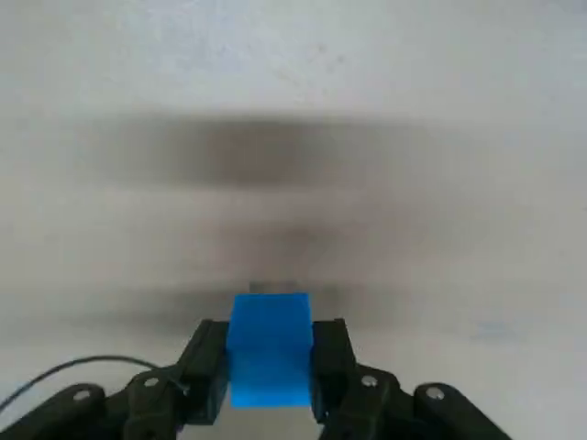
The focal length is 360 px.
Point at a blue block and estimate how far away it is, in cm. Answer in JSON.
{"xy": [270, 341], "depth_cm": 12.2}
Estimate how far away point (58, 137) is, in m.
0.157
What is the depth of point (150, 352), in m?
0.199
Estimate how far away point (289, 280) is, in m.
0.190
